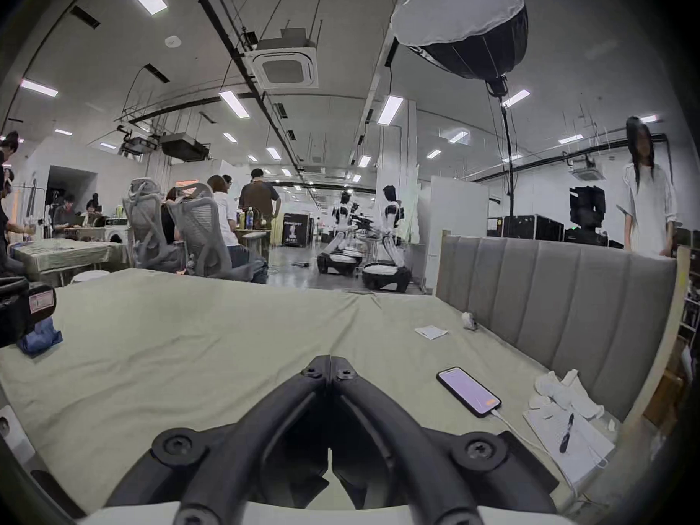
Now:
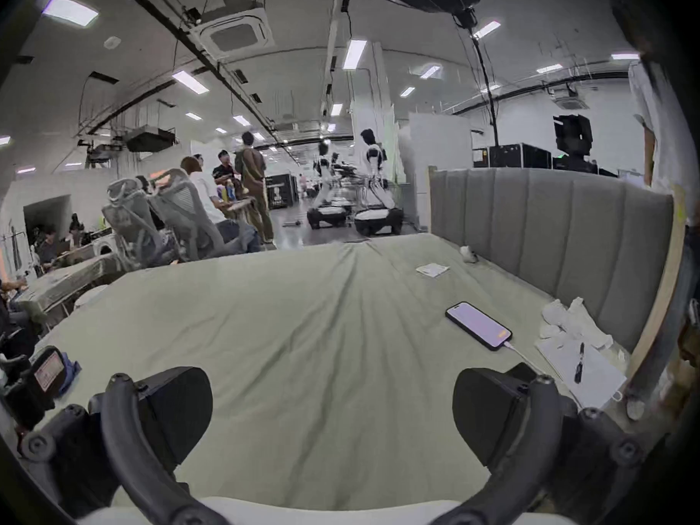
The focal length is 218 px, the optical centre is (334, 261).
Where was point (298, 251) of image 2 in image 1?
[302, 291]
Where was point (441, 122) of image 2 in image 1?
[461, 188]
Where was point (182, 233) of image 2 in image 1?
[194, 247]
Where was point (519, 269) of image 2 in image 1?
[517, 339]
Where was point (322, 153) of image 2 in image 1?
[343, 201]
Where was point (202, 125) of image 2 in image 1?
[236, 148]
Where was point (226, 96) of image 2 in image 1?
[264, 126]
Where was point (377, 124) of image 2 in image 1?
[400, 182]
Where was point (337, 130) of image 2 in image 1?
[362, 181]
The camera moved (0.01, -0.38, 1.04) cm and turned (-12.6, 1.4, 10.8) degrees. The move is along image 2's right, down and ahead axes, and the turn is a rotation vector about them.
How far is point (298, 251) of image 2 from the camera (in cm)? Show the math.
Same point in image 1: (302, 291)
Lens distortion: small
Corrected for the turn = (302, 291) rotated by (12.6, -1.4, -10.8) degrees = (299, 249)
Parallax in y = 249 - 251 = -2 px, too small to triangulate
Depth ≈ 104.5 cm
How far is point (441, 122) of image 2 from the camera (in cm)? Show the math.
Same point in image 1: (461, 188)
Lens distortion: too large to triangulate
Depth ≈ 250.3 cm
